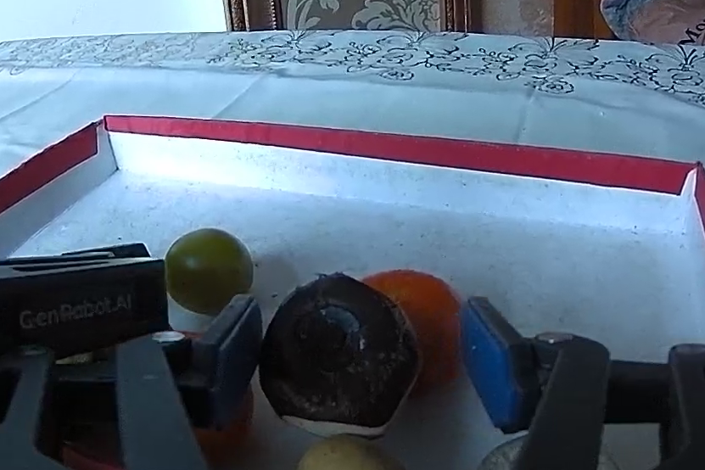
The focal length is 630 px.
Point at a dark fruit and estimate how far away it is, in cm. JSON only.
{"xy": [338, 366], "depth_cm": 12.8}
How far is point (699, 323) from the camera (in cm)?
20.0
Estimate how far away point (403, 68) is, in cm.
49.4
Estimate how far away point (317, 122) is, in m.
0.407
